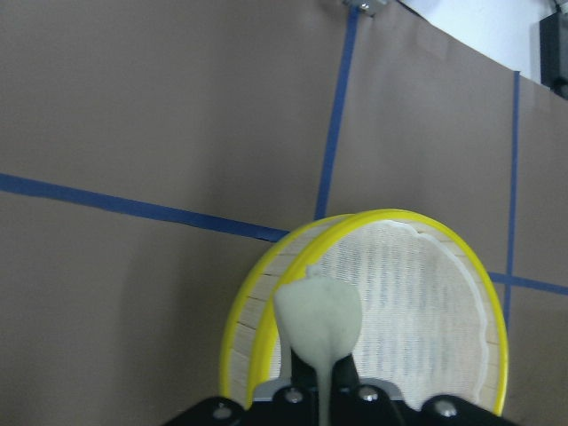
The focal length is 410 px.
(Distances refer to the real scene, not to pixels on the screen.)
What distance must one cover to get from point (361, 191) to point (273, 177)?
0.273 feet

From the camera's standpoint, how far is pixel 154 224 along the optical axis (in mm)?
271

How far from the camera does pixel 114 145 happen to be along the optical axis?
264 mm

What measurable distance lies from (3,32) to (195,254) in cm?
17.5

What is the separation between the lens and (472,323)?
0.34 meters

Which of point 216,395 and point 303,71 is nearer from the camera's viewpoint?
point 216,395

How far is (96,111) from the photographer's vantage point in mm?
260

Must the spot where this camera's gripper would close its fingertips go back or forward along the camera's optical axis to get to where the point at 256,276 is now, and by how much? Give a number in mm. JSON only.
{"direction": "forward", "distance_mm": 125}

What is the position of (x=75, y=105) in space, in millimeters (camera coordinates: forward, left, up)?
(255, 132, 67)

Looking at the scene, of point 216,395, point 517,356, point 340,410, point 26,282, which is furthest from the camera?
point 517,356

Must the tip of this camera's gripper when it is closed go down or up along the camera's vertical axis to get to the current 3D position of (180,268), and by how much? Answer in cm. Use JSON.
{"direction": "up", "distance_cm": 2.1}

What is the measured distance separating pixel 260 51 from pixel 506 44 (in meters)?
0.44

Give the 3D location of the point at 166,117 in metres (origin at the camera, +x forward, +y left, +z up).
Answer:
(0.280, 0.083, 0.065)

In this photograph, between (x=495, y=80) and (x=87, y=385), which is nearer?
(x=87, y=385)

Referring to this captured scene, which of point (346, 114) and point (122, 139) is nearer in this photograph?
point (122, 139)

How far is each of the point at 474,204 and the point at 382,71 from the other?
16.4cm

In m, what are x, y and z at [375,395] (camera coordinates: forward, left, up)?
(0.113, -0.024, -0.050)

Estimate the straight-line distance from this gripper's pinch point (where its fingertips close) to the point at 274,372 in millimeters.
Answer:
87

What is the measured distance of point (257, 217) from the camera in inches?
12.00

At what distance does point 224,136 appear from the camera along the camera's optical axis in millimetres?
299

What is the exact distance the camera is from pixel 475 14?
553mm

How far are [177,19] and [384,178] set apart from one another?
210 mm

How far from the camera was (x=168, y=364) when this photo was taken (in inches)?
10.52

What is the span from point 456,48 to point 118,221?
1.214ft

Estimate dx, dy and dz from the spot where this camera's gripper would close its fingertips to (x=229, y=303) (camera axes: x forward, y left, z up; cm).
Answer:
(12.9, 5.3, -0.6)

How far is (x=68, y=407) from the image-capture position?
0.24 m

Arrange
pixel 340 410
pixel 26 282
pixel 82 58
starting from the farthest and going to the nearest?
pixel 82 58 > pixel 26 282 > pixel 340 410
